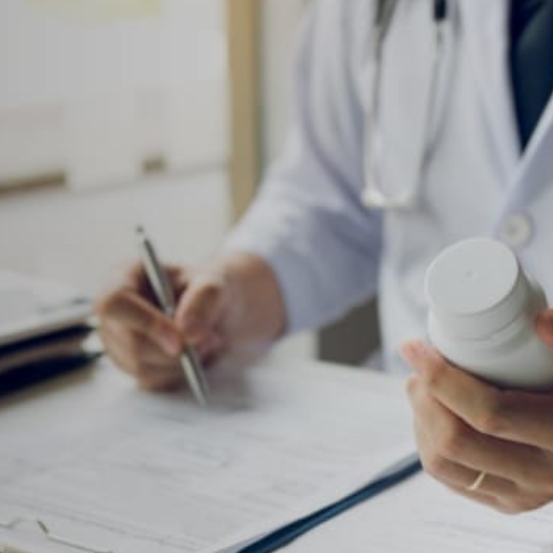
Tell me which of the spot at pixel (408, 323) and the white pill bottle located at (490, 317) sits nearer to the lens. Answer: The white pill bottle located at (490, 317).
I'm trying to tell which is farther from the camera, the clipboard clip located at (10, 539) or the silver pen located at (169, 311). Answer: The silver pen.
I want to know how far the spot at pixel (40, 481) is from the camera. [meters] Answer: Approximately 1.083 meters.
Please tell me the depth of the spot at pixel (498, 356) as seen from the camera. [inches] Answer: Approximately 36.4 inches.
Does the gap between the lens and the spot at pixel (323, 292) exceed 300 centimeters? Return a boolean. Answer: False
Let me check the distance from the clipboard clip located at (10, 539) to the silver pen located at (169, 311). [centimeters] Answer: Approximately 28.6 centimeters.
